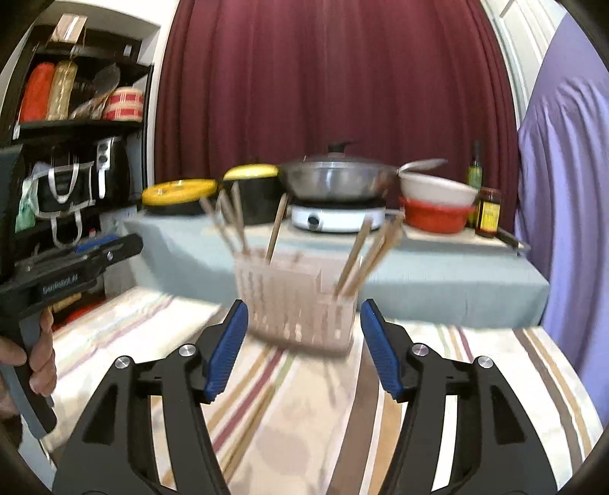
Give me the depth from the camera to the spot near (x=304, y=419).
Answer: That's 222 millimetres.
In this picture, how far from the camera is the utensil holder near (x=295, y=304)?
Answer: Roughly 320 millimetres.
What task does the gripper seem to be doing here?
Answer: Handling a basket of utensils
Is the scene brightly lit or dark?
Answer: Bright
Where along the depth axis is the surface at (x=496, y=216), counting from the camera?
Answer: Its depth is about 457 millimetres.
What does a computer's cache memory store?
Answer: Frequently used data
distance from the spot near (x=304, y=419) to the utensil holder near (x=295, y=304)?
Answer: Roughly 157 millimetres in a straight line.
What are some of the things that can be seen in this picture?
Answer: Basket, lidded pan, bowls, bottle, curtain, shelves
